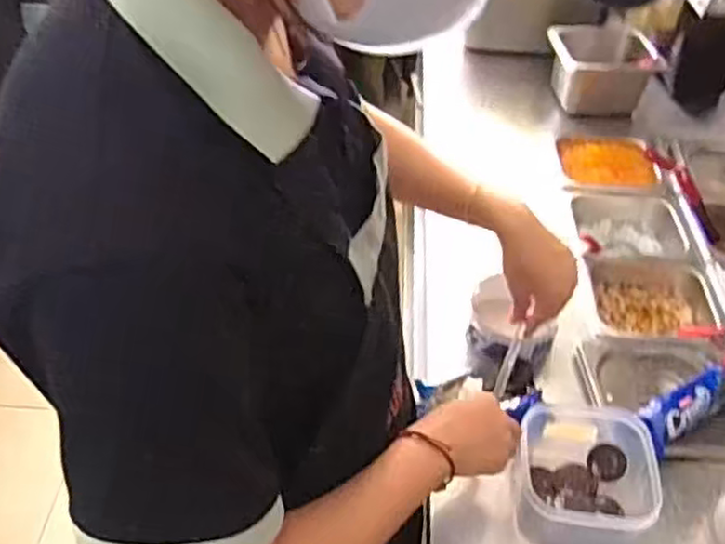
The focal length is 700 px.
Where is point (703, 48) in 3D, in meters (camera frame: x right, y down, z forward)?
(0.608, -0.393, 1.294)

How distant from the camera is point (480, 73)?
147.0 centimetres

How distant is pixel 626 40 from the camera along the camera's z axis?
1.308 meters

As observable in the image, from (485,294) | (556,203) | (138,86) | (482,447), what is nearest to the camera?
(138,86)

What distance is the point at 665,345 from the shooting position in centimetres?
87.2

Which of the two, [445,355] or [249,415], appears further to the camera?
[445,355]

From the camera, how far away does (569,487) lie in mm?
689

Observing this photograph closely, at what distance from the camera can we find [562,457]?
28.91 inches

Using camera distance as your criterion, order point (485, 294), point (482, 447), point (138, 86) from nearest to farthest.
point (138, 86) < point (482, 447) < point (485, 294)

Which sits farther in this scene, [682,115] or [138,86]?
[682,115]

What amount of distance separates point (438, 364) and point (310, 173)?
539 millimetres

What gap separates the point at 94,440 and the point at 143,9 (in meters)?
0.215

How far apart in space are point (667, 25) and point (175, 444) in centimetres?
128.3

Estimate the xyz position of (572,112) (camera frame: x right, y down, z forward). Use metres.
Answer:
(0.367, -0.275, 1.257)

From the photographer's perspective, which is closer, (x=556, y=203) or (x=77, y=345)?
(x=77, y=345)

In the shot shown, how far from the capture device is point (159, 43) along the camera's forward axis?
13.14 inches

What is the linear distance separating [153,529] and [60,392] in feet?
0.308

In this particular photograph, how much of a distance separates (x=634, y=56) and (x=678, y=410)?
80.8cm

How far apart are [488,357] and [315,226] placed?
0.493 m

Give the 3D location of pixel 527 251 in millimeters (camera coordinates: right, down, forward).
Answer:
(163, -18, 696)

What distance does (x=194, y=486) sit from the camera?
14.88 inches

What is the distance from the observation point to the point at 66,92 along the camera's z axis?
31.9 cm

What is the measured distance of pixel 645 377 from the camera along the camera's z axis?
2.732ft
